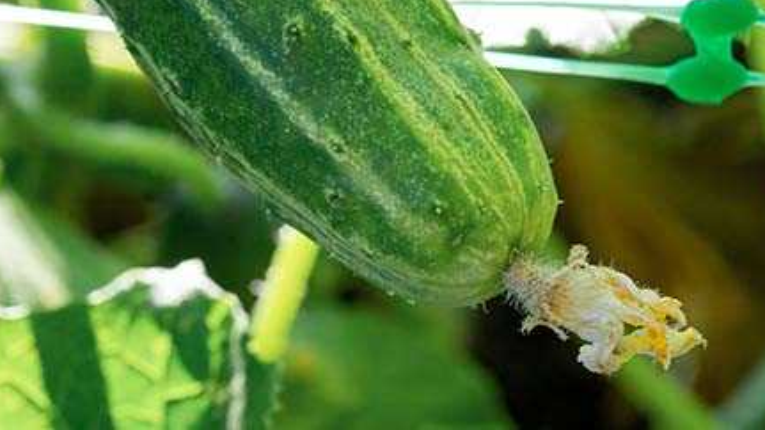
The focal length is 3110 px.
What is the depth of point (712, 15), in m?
0.445
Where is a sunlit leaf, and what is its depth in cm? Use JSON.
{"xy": [34, 366], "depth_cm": 50.1}
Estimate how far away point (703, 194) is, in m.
0.761
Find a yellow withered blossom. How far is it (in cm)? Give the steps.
Pixel: (600, 311)
Opposite edges: (504, 276), (698, 347)
Size in the image = √((698 − 504)² + (347 − 276)²) = 207 px
Physical size ≈ 2.7 cm
Depth = focal length × physical size / size in the image = 3110 × 2.7 / 207 = 40.6 cm
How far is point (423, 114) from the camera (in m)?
0.415
